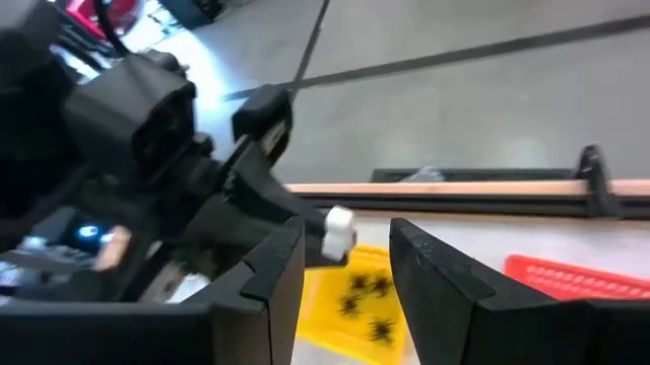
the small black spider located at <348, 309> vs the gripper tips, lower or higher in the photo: Lower.
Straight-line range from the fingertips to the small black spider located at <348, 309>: 32.4 cm.
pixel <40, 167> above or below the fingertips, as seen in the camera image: Above.
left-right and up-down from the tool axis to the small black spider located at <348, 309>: Right 2.0 cm, down 23.1 cm.
